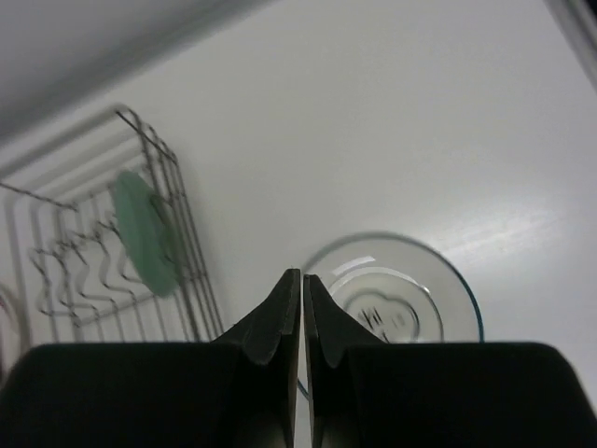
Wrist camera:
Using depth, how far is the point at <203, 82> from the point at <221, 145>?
100 mm
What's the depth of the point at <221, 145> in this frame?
486 mm
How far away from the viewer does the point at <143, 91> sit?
535 mm
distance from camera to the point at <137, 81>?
541 mm
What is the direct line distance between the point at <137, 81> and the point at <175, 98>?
78 mm
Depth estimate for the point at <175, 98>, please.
517 mm
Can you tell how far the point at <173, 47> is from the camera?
535 mm
